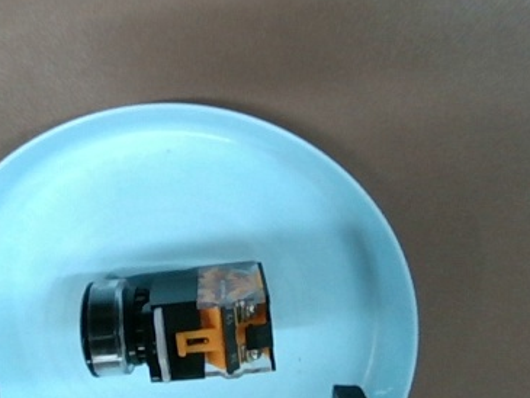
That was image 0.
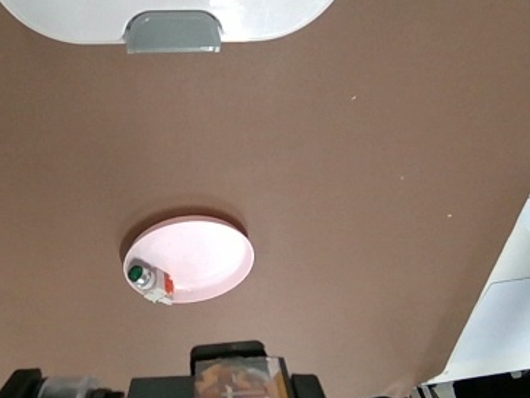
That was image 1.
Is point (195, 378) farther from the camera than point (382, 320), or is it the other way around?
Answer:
Point (382, 320)
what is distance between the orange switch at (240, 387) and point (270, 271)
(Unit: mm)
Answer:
715 millimetres
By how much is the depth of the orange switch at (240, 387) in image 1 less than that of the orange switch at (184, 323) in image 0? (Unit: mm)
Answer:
48 millimetres
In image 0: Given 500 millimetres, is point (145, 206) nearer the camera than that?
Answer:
Yep
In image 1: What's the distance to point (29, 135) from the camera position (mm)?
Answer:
584 millimetres
